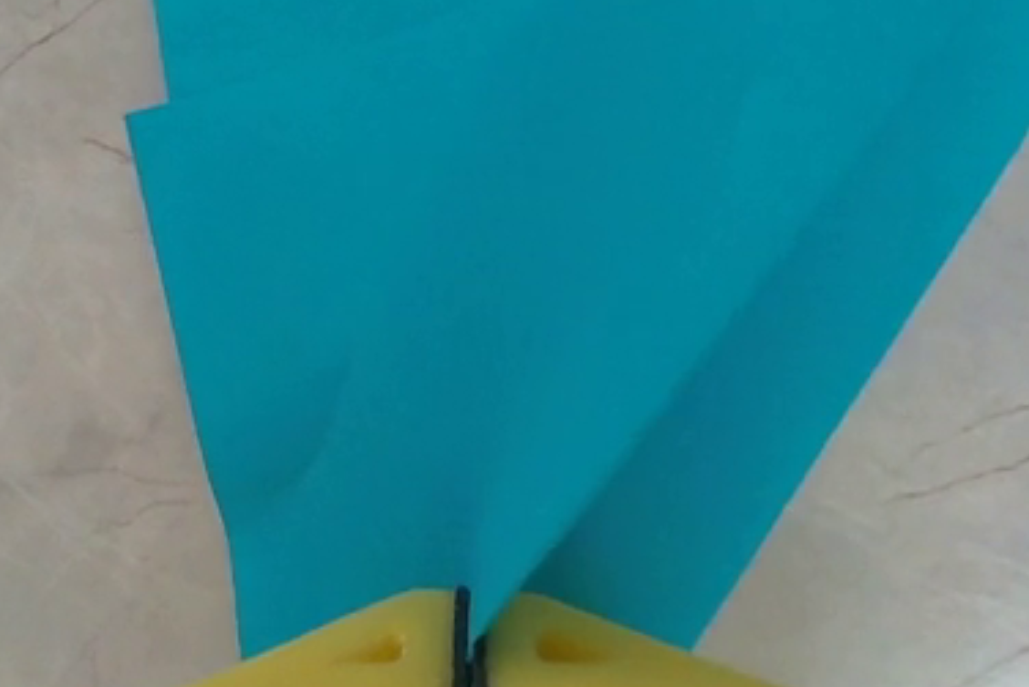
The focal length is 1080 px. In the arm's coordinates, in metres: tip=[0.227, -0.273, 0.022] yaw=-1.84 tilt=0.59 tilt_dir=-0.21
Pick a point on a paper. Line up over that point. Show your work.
Paper: at (614, 78)
Spot straight below the gripper: (471, 637)
Error right in the picture ~ 0.014 m
Error up in the picture ~ 0.052 m
Picture right, in the arm's axes = (cos(yaw), sin(yaw)) = (cos(-1.84), sin(-1.84)) = (-0.266, -0.964)
Picture up, in the arm's axes = (-sin(yaw), cos(yaw)) = (0.964, -0.266)
Move = error right * picture right + error up * picture up = 0.014 * (-0.266, -0.964) + 0.052 * (0.964, -0.266) = (0.046, -0.027) m
New position = tip + move = (0.227, -0.273) + (0.046, -0.027) = (0.273, -0.300) m
Distance to move = sqrt(0.046**2 + (-0.027)**2) = 0.053 m
Lined up before moving (within 0.02 m)? 0.053 >= 0.02, so no
